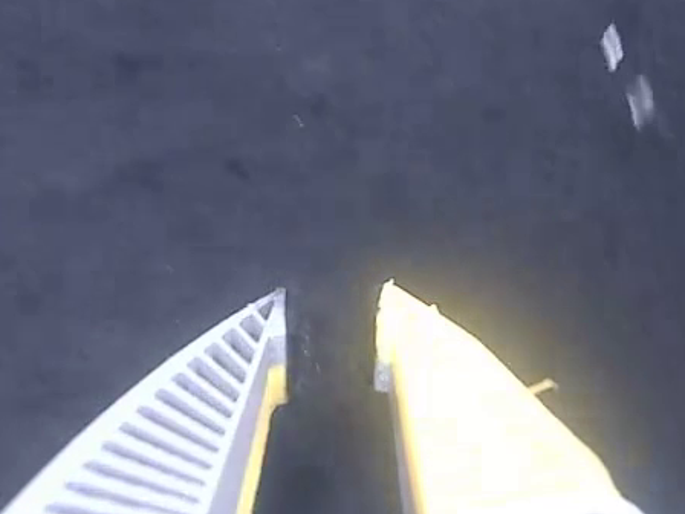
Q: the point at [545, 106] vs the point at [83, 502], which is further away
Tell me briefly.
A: I think the point at [545, 106].
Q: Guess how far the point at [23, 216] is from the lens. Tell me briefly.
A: The point at [23, 216] sits about 15.1 centimetres away.
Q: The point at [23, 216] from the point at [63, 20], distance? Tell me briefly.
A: I'd say 4.6 centimetres.
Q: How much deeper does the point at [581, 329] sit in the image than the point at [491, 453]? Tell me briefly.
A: Just about 8.8 centimetres.
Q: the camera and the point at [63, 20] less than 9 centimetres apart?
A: No
